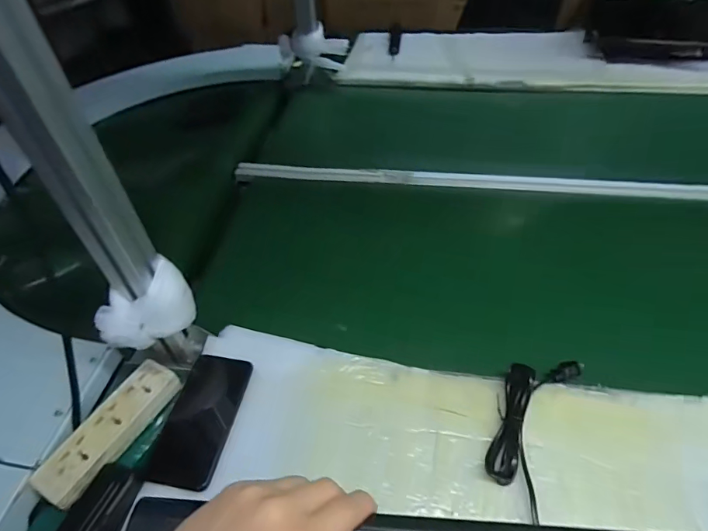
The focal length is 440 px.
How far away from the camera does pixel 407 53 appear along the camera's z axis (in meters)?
1.303

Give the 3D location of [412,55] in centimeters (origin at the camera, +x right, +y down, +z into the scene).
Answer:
(17.4, -62.4, 129.5)

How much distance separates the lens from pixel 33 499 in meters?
0.460

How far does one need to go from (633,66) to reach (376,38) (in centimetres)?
75.1

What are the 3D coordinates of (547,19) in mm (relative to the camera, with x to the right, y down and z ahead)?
(727, -922, 1635)

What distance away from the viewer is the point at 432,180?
863mm

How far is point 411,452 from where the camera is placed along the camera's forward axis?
492mm

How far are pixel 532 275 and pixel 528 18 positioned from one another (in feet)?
4.261

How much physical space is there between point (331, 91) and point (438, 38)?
428mm

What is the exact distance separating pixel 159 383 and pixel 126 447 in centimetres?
7.6

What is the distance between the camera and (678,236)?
2.142ft

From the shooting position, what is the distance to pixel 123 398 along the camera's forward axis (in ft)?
1.712

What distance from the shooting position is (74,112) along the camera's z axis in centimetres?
35.0

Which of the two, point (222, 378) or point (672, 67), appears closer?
point (222, 378)

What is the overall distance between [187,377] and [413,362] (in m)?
0.416

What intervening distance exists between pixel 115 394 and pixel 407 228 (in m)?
0.563

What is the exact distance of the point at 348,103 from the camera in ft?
4.081

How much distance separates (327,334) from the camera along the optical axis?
803mm

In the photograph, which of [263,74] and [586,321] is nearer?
[586,321]

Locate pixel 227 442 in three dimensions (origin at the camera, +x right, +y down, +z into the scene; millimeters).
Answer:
(-145, 202, 499)

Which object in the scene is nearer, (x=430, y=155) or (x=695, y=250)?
(x=695, y=250)

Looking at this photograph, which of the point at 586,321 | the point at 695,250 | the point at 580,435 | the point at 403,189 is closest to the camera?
the point at 580,435

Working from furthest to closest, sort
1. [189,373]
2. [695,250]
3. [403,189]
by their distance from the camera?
[403,189] > [695,250] > [189,373]
